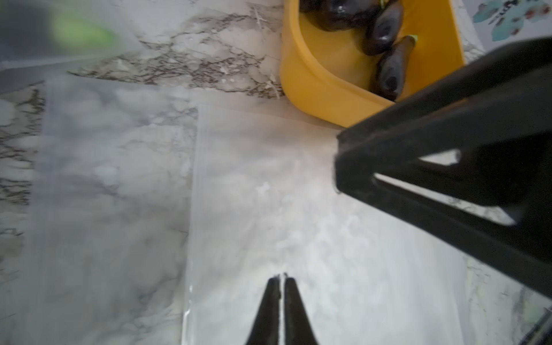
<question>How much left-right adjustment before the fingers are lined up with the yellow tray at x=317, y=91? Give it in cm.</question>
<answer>right: 3.6cm</answer>
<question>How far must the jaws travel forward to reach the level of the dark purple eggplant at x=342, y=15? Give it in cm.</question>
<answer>24.5cm</answer>
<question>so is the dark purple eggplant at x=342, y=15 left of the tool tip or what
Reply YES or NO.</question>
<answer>NO</answer>
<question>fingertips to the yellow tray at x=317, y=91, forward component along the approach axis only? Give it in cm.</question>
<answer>13.3cm</answer>
